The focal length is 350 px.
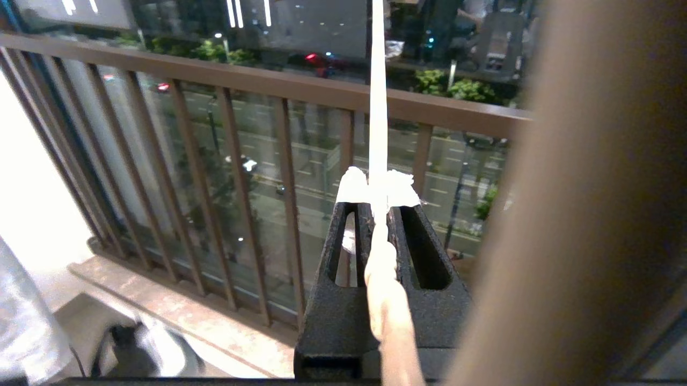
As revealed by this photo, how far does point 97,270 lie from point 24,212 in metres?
0.29

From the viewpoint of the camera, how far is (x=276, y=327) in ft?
3.33

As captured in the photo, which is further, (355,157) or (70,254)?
(70,254)

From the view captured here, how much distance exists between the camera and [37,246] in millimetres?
1184

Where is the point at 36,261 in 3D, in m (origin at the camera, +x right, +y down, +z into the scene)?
(-1.071, 0.229, 1.201)

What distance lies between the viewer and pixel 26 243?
115.5 cm

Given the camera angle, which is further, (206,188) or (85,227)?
(85,227)

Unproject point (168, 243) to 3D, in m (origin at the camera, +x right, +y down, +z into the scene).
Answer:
(-0.548, 0.147, 1.077)

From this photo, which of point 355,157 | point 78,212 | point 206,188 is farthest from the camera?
point 78,212

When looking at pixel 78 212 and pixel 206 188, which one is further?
pixel 78 212

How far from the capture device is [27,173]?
1088 mm

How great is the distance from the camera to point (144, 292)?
116.4cm

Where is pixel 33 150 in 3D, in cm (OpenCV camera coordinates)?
(-97.1, -14.3, 107.6)

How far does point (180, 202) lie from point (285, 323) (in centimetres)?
45.5

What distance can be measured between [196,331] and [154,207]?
394mm

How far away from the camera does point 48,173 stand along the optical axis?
113.1 cm

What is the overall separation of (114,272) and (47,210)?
296 millimetres

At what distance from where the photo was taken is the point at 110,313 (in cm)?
135.2

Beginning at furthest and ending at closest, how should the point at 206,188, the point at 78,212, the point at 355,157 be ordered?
the point at 78,212, the point at 206,188, the point at 355,157

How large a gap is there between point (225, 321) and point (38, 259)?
2.412ft

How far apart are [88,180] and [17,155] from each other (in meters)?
0.21

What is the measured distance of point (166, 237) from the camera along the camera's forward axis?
1064mm

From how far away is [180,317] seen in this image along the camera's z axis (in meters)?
1.09
